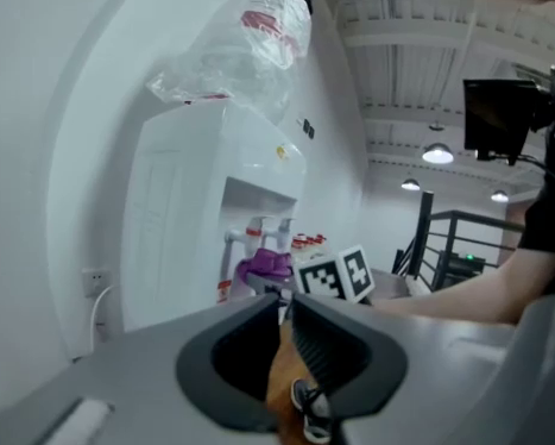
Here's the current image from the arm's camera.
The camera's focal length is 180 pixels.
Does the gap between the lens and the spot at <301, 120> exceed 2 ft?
Yes.
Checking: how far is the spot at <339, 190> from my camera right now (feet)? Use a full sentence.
Seen from the camera, the spot at <339, 190> lies at a depth of 8.0 ft.
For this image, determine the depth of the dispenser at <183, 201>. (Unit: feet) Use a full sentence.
The distance from the camera to the dispenser at <183, 201> is 0.7 ft.
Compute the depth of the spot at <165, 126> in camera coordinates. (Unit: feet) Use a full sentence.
The picture puts the spot at <165, 126> at a depth of 0.8 ft.
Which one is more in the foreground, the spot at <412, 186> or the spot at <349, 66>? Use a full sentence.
Out of the spot at <412, 186> and the spot at <349, 66>, closest to the camera is the spot at <349, 66>.
